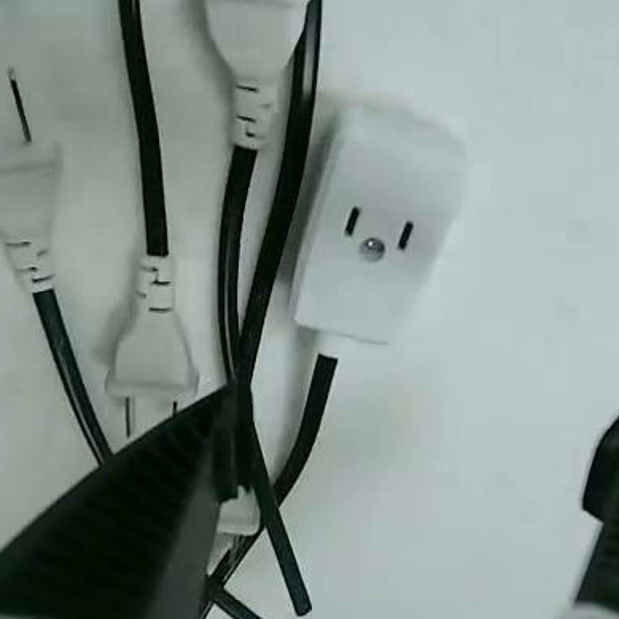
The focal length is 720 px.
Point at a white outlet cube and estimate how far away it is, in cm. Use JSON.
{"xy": [374, 231], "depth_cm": 16.3}
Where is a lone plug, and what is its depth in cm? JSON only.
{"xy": [2, 177], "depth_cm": 17.9}
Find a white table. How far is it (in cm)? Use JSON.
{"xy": [605, 129], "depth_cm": 16.5}
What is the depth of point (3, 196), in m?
0.18
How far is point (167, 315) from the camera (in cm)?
19.4
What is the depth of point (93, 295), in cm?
19.3
